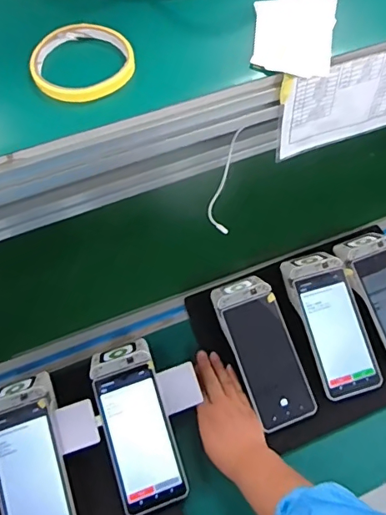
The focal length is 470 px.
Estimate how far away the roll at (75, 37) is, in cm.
41.2
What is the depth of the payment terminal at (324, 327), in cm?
69.0
